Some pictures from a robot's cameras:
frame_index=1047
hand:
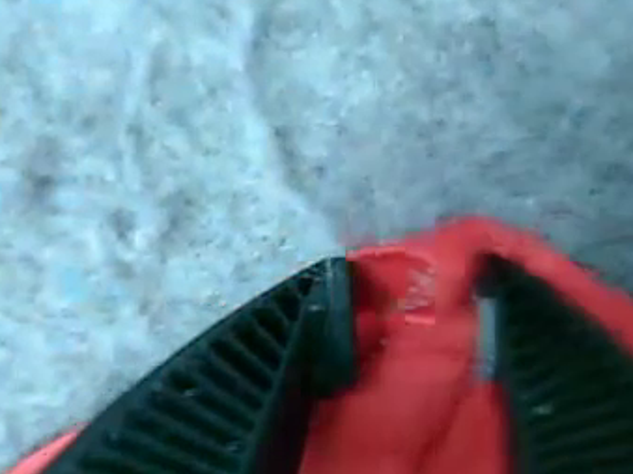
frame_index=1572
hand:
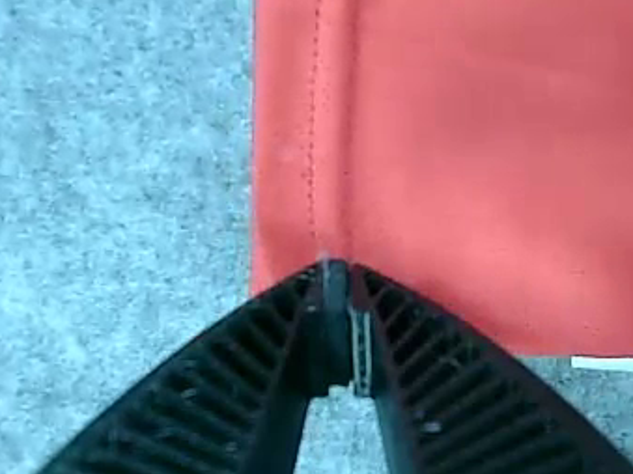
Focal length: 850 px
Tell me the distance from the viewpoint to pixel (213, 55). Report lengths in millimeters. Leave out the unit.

156

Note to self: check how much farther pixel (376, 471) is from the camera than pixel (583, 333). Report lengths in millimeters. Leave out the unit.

36

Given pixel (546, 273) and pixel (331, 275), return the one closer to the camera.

pixel (331, 275)

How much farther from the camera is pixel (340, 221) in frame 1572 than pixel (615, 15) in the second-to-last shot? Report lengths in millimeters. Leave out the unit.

43

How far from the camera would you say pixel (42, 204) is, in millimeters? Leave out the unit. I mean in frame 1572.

172

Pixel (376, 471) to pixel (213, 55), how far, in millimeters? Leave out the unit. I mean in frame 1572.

99

